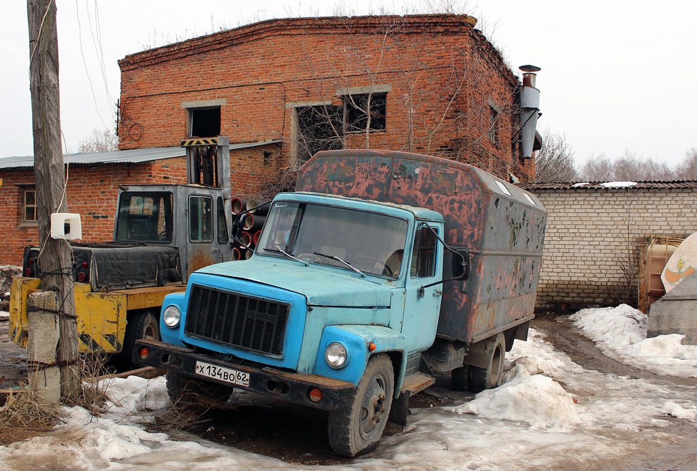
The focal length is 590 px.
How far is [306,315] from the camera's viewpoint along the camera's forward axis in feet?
15.0

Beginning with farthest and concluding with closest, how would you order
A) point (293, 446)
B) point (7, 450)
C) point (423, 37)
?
point (423, 37) → point (293, 446) → point (7, 450)

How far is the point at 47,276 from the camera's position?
17.1 feet

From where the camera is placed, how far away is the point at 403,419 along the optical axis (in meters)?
5.70

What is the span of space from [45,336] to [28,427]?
0.84 metres

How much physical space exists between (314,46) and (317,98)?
4.76ft

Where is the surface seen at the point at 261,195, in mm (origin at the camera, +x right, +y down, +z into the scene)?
(-2330, -1069, 15883)

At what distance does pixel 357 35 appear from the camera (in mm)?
15797

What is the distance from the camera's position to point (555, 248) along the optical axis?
15703mm

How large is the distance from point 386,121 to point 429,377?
1030 centimetres

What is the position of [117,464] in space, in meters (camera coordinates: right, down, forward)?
(-1.60, 1.59, 4.11)

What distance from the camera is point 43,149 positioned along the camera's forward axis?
520cm

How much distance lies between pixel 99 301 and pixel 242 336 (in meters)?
2.69

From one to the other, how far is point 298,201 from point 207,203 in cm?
306

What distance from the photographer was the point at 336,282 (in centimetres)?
504

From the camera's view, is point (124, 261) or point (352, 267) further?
point (124, 261)

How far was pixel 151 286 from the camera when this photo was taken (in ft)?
24.8

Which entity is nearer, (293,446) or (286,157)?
(293,446)

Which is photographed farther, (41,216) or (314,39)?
(314,39)

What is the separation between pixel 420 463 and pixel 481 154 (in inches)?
453

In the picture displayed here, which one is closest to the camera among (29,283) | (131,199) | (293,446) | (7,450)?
(7,450)

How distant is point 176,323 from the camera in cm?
513

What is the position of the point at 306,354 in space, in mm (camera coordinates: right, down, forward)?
(-326, 925, 4605)
